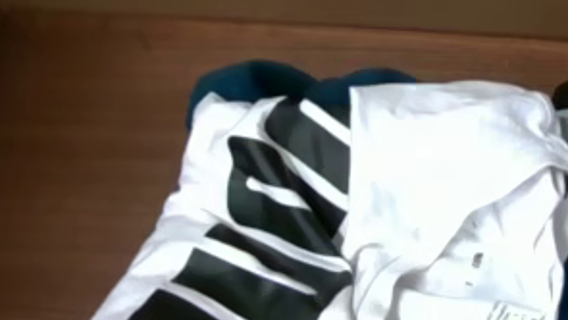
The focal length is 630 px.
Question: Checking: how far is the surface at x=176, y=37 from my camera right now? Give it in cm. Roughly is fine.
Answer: about 55 centimeters

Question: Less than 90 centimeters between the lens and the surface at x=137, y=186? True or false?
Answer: true

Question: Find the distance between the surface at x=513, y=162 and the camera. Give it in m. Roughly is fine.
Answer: about 0.30 meters

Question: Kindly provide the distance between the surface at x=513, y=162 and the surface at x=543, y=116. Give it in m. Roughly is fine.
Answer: about 0.03 meters

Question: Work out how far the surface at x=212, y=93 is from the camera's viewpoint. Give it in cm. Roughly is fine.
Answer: about 39 centimeters

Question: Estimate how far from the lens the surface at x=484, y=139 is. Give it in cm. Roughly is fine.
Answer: about 31 centimeters

